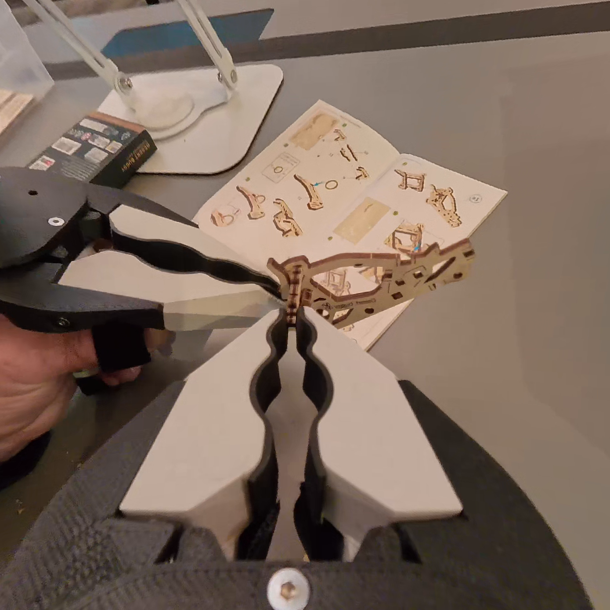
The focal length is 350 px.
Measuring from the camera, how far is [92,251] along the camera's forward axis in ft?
0.580

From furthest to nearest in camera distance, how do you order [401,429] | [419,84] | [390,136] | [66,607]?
[419,84] > [390,136] > [401,429] > [66,607]

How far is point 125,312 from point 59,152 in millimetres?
319

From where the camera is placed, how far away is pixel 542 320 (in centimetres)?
20.7

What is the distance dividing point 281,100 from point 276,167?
0.129 m

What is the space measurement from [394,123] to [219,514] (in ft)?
1.120

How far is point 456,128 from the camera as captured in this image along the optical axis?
12.11 inches

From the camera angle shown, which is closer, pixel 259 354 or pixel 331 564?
pixel 331 564

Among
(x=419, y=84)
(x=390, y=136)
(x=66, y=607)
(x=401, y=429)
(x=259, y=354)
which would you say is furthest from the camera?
(x=419, y=84)

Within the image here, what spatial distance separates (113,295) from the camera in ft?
0.457

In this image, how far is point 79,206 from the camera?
0.543ft

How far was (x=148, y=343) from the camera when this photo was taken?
0.165m

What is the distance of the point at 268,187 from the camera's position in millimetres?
288

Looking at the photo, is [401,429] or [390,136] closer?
[401,429]

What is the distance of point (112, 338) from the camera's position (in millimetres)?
155

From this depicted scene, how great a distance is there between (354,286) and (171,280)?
0.127 meters

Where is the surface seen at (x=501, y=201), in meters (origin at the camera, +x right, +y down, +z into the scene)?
(0.135, -0.069, 0.259)

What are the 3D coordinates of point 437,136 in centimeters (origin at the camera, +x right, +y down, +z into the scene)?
(10.6, -13.2, 30.7)

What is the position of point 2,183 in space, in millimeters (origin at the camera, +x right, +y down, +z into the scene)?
(-137, -53, 163)

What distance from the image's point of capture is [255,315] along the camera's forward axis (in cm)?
16.3

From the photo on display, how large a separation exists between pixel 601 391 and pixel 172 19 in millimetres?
671

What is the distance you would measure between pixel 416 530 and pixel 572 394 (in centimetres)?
17.1
